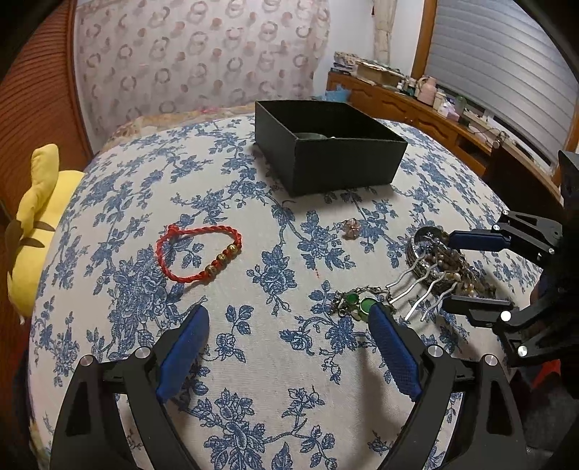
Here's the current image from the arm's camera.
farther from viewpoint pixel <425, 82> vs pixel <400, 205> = Pixel <425, 82>
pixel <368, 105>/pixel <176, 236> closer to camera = Pixel <176, 236>
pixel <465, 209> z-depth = 229mm
